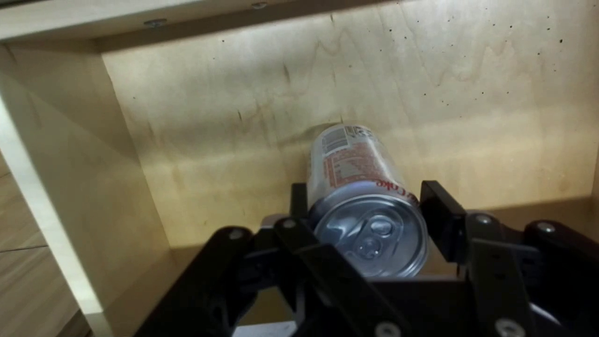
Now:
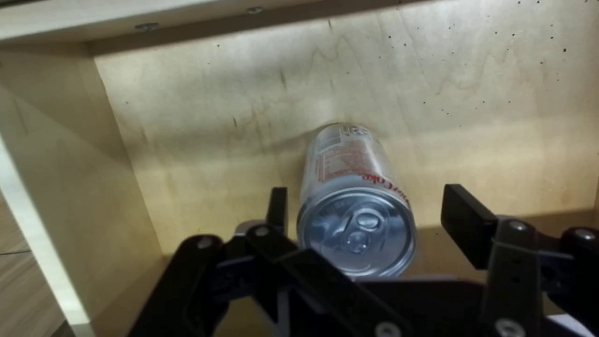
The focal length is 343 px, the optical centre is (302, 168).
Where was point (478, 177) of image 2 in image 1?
[478, 167]
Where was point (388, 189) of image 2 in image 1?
moved
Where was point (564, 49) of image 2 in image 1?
[560, 40]
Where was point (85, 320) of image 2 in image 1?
[98, 309]
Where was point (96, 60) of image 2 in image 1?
[103, 56]
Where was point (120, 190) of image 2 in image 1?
[129, 184]
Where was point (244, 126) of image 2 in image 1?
[249, 119]
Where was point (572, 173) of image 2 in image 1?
[570, 161]
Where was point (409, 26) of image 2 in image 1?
[409, 20]
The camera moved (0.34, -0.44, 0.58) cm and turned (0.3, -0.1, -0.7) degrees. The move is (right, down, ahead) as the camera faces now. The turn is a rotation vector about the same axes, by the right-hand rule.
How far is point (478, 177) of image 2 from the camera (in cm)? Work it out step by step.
In image 1: (478, 167)
Lens distortion: small
Corrected for the turn = (478, 167) rotated by (-0.3, 0.1, 0.7) degrees = (479, 171)
Parallax in y = 171 - 177 = -6 px, too small to triangulate
Depth ≈ 24.9 cm
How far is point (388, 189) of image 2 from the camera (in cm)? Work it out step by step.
In image 1: it moved, so can't triangulate
Depth ≈ 15.3 cm
